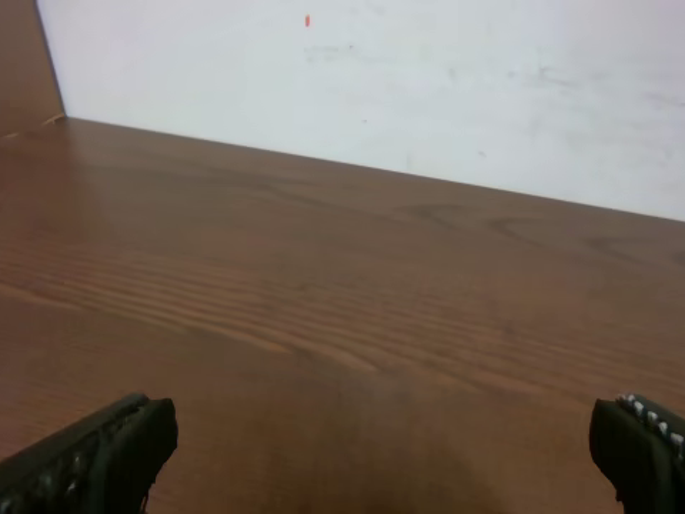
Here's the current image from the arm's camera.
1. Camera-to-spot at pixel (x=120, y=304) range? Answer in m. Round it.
approx. 0.36 metres
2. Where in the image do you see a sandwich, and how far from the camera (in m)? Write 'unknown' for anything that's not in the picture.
unknown
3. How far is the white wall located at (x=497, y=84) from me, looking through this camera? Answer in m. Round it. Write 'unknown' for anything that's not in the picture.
approx. 0.52 metres
